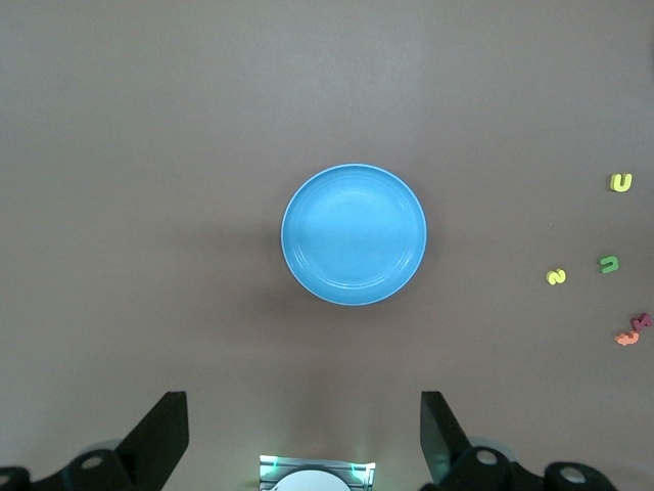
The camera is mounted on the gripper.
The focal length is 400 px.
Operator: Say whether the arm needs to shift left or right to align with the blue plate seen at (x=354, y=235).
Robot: right
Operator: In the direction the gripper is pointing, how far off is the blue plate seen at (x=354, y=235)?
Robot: around 0.396 m
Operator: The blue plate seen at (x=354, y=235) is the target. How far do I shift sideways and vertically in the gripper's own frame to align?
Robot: right 0.043 m, up 0.047 m
